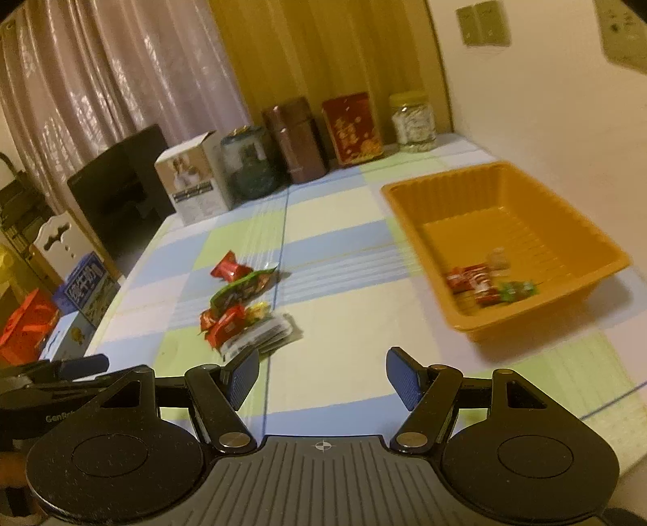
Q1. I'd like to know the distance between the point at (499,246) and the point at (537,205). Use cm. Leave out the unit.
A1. 8.0

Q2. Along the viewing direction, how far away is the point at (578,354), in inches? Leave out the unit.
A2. 7.9

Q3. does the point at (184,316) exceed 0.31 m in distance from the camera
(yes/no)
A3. Yes.

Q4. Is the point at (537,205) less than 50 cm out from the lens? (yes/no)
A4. Yes.

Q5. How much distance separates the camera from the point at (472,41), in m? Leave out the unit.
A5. 0.408

